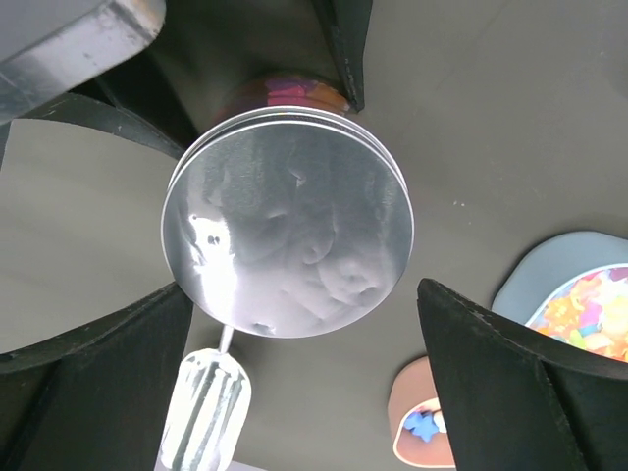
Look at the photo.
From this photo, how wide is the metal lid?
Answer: 7.8 cm
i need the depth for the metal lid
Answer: 11.9 cm
